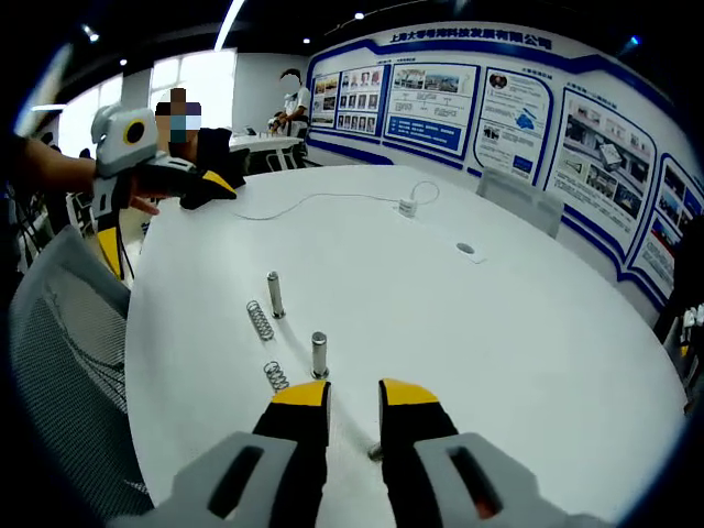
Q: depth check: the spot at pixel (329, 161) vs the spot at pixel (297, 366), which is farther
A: spot at pixel (329, 161)
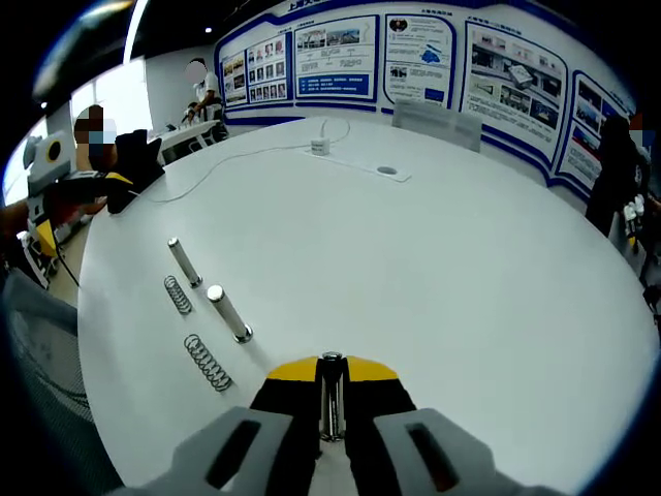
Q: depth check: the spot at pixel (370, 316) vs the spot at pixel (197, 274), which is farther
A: spot at pixel (197, 274)
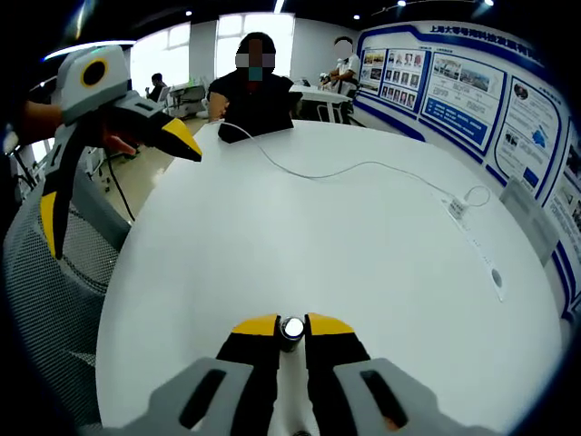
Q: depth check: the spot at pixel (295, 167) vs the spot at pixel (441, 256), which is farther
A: spot at pixel (295, 167)
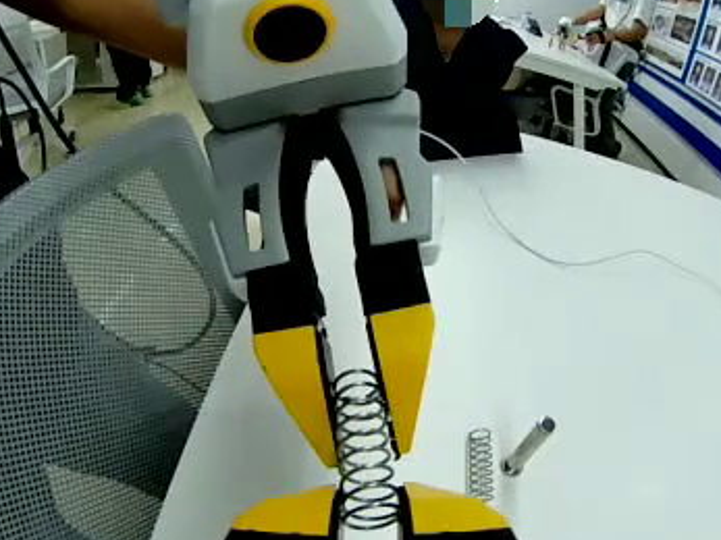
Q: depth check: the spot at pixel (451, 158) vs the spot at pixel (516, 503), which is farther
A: spot at pixel (451, 158)
